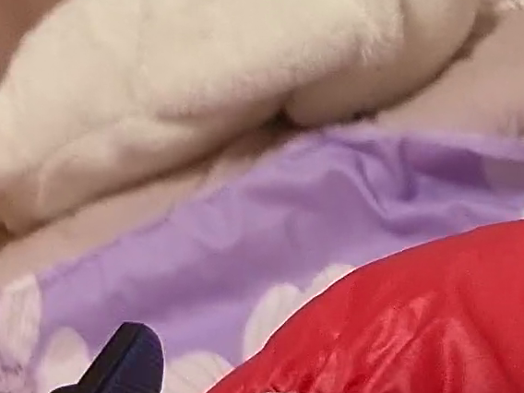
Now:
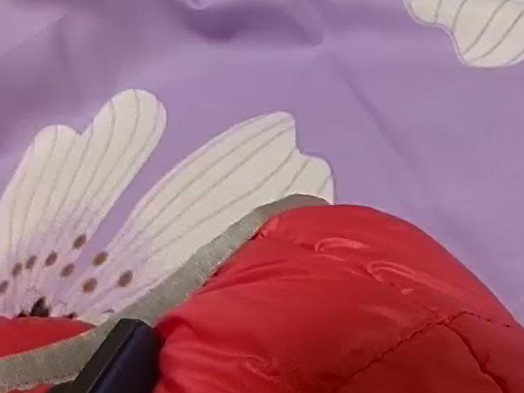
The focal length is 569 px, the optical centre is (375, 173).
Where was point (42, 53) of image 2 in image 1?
[277, 237]
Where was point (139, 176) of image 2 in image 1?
hidden
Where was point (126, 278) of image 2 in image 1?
hidden
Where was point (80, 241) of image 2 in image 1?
hidden
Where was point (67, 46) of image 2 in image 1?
[295, 233]
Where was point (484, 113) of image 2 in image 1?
out of view
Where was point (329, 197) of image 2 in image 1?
hidden
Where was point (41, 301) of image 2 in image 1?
out of view
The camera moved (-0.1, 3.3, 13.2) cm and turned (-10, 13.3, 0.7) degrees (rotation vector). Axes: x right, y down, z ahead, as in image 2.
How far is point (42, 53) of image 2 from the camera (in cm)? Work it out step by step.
Same point in image 1: (277, 237)
Lens distortion: too large to triangulate
Depth by eye ≈ 21.9 cm
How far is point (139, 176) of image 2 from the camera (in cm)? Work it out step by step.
Same point in image 1: hidden, so can't triangulate
Depth by eye ≈ 19.6 cm
